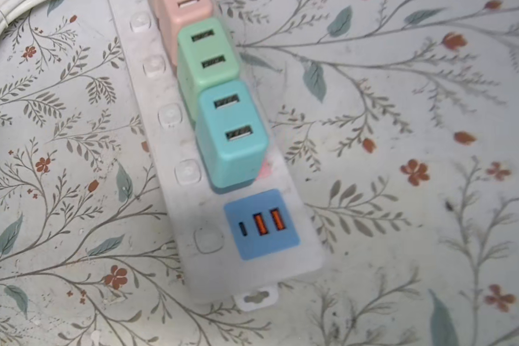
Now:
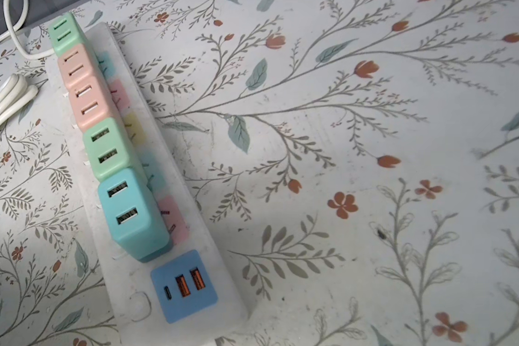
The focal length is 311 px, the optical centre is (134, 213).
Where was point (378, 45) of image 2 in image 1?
[469, 20]
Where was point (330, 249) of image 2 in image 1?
[398, 213]
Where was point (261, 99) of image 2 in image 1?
[342, 49]
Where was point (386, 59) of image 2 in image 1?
[475, 36]
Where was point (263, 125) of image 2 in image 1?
[342, 77]
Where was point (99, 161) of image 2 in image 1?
[202, 65]
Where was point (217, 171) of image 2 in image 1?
[288, 115]
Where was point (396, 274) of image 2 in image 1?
[457, 245]
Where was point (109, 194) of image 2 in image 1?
[215, 105]
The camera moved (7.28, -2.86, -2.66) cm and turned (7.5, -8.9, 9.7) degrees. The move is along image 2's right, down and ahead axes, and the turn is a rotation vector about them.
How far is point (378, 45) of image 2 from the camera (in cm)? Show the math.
In image 1: (469, 20)
Lens distortion: small, but non-square pixels can throw off triangulation
Depth by eye ≈ 23.4 cm
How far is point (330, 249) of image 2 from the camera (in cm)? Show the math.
In image 1: (398, 213)
Lens distortion: small
Without the rotation = (398, 213) rotated by (-7.5, 8.9, -9.7) degrees = (493, 201)
Shift in x = 493 − 330 = 163 px
Pixels from centre = 493 − 134 = 359 px
Depth = (focal length × move right − pixels from centre × move ahead) ÷ shift = (311 × 7.28 − 359 × (-2.66)) ÷ 163 = (2264.08 − (-954.94)) ÷ 163 = 3219.02 ÷ 163 = 19.7 cm
